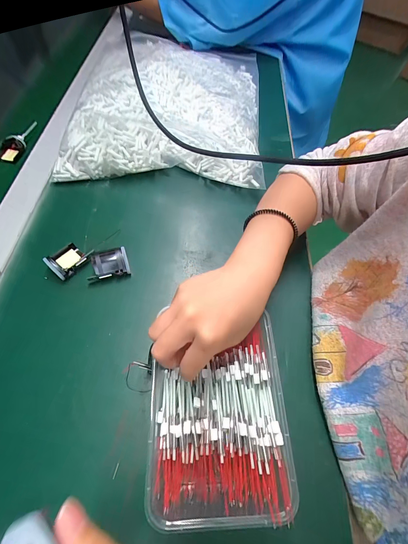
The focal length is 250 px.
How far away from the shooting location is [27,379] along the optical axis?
0.266 metres

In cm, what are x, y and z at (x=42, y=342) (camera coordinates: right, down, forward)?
(-18.1, 7.9, 28.6)

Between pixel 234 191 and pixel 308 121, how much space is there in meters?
0.573

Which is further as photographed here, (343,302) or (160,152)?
(160,152)

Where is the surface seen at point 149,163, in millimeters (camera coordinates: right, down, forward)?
(-85, -168, 394)

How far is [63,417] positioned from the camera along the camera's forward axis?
0.250m

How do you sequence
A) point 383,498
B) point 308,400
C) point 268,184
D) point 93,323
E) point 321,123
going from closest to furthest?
point 383,498
point 308,400
point 93,323
point 268,184
point 321,123

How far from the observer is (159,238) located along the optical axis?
14.23 inches

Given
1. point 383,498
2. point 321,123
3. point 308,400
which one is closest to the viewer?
point 383,498

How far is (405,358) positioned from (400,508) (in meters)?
0.114

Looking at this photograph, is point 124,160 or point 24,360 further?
point 124,160

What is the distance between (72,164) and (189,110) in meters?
0.216

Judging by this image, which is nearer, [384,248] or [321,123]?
[384,248]

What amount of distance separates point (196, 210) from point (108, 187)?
0.143 metres

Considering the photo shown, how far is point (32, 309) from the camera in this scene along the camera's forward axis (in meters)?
0.295

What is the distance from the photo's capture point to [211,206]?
1.277 ft

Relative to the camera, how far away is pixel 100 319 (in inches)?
11.90

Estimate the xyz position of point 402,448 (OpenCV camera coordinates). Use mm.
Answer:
(156, 139, 200)

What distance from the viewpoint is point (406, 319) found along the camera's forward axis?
21.0cm

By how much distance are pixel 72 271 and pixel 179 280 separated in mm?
135

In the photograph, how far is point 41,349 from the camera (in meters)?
0.282

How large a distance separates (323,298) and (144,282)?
21.8cm

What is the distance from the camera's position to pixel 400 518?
0.198 m
